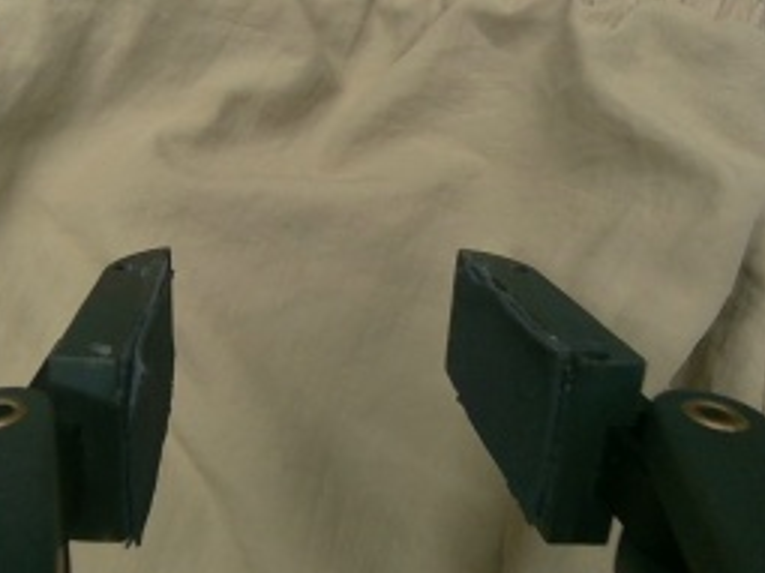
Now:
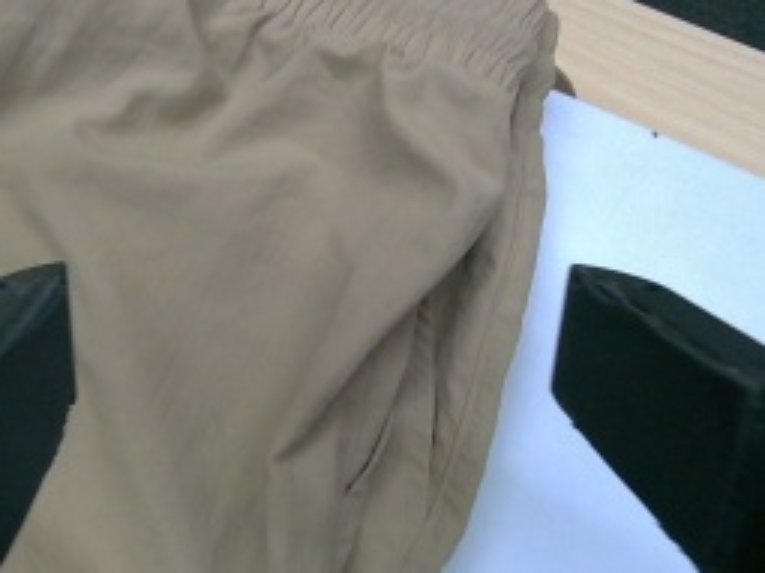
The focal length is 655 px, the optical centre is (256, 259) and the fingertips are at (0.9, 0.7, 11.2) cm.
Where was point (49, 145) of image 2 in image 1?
[124, 172]
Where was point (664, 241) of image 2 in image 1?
out of view
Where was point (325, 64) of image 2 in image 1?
[480, 28]
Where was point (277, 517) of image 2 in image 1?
out of view
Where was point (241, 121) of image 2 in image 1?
[369, 117]
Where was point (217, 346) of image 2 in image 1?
[379, 431]
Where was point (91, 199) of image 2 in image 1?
[189, 239]
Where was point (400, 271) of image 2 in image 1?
[652, 311]
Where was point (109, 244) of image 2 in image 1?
[221, 297]
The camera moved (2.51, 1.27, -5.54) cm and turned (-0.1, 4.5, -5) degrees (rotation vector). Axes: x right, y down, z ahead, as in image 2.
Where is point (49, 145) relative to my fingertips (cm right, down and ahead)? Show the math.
Match in image 1: (124, 172)
Lens distortion: small
Corrected for the turn = (124, 172) rotated by (0.1, -4.5, 5) degrees = (78, 156)
Disparity in x = 78 - 49 = 29 px
Pixels from centre = 78 - 256 = -178 px
Depth = (focal length * move right - pixels from centre * move ahead) / disparity = (655 * 2.51 - (-178) * (-5.54)) / 29 = (1644.05 - 986.12) / 29 = 657.93 / 29 = 22.7 cm
Right of the camera = (x - centre x) * depth / focal length = (49 - 256) * 22.7 / 655 = -7.2 cm
Down from the camera = (y - centre y) * depth / focal length = (145 - 259) * 22.7 / 655 = -4.0 cm
Offset = (right, down, depth) - fingertips = (-7.2, -4.0, 22.7) - (0.9, 0.7, 11.2) = (-8.1, -4.7, 11.5) cm
Between the fingers? no
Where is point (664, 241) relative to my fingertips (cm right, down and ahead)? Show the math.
Match in image 1: out of view, so can't triangulate
Estimated depth ≈ 24.3 cm
Right of the camera ≈ 15.3 cm
Down from the camera ≈ -0.7 cm
Offset = (right, down, depth) - fingertips = (15.3, -0.7, 24.3) - (0.9, 0.7, 11.2) = (14.4, -1.4, 13.1) cm
Between the fingers? no
